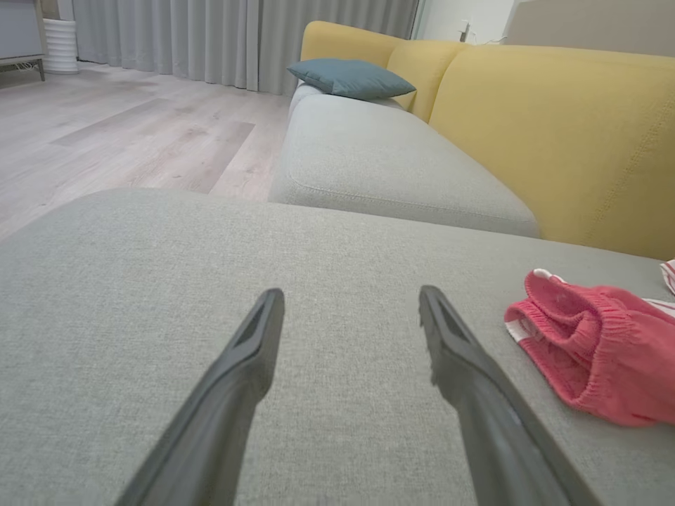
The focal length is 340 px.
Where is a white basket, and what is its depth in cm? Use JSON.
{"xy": [60, 62], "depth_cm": 240.3}
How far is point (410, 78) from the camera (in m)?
1.866
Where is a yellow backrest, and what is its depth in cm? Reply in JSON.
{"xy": [622, 138], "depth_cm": 59.9}
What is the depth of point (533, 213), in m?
0.797
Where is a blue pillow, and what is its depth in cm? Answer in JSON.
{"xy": [347, 78], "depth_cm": 154.7}
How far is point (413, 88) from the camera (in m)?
1.701
